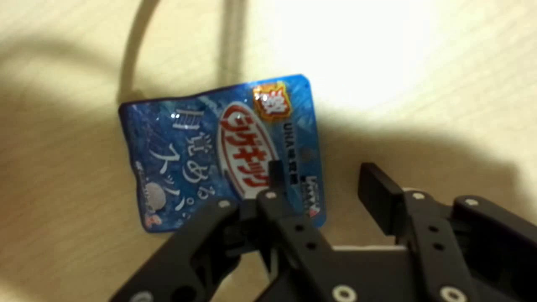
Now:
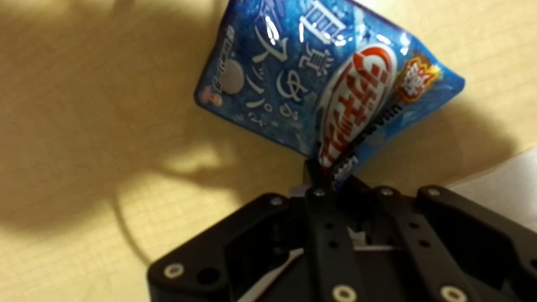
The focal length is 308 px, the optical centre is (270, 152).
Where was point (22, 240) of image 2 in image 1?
out of view
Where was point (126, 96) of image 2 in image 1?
hidden
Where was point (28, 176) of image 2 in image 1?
hidden
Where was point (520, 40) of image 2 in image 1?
out of view
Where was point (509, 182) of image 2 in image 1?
out of view
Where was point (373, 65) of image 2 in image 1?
moved
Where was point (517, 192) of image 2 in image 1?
out of view
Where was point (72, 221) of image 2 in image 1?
out of view
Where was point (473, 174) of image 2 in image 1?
out of view
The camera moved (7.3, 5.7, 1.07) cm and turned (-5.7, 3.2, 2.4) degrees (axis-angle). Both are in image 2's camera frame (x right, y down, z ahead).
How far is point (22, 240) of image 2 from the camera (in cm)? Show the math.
Match in image 1: out of view, so can't triangulate
Estimated depth ≈ 21.7 cm
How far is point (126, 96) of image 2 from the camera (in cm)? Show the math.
Match in image 1: hidden, so can't triangulate
Estimated depth ≈ 18.1 cm
